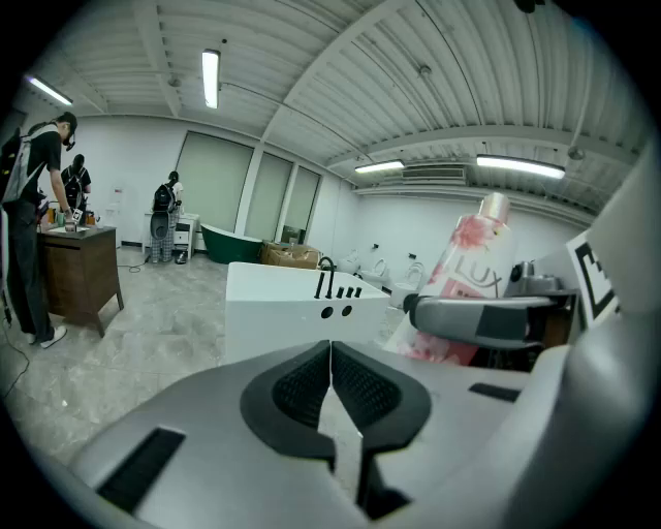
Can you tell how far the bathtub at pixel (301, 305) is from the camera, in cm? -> 102.9
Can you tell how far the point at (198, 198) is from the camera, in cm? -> 266.5
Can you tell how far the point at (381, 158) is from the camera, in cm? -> 294.3
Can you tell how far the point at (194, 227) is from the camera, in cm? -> 253.3
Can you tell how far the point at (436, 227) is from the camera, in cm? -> 310.4
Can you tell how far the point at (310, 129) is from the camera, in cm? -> 249.2
